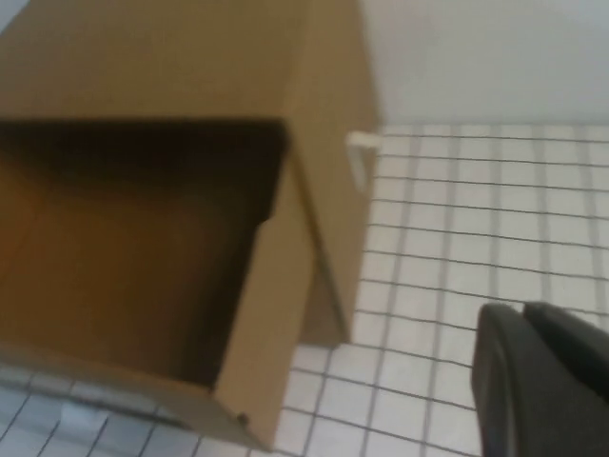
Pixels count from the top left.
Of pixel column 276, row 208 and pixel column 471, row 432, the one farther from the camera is pixel column 471, row 432.
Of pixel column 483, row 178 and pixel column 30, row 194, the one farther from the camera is pixel column 483, row 178.
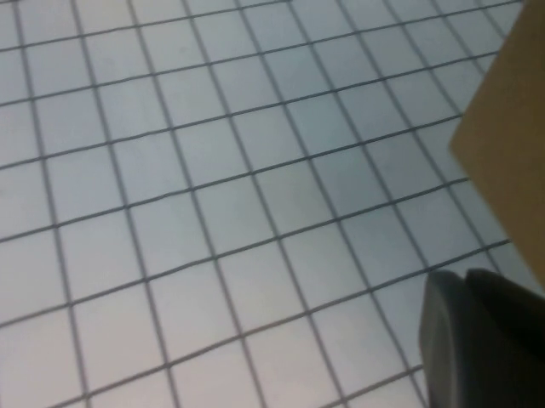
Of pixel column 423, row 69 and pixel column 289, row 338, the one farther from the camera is pixel column 423, row 69.
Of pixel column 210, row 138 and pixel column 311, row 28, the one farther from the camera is pixel column 311, row 28.
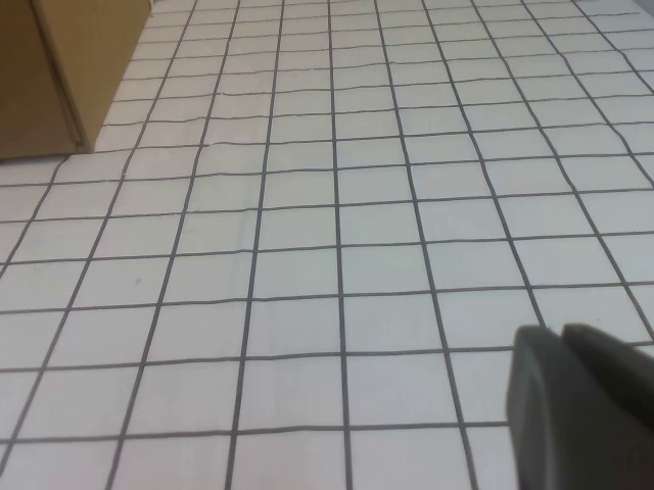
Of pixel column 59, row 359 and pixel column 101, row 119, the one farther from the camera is pixel column 101, row 119.
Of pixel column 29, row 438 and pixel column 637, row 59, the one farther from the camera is pixel column 637, row 59.
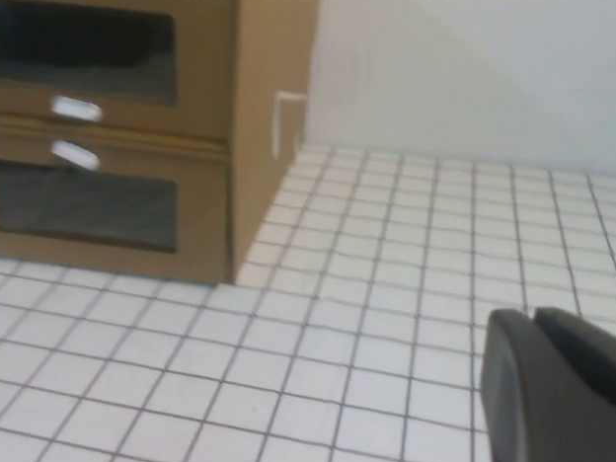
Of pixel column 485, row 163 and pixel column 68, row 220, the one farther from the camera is pixel column 485, row 163.
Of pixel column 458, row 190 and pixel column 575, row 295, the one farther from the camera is pixel column 458, row 190.
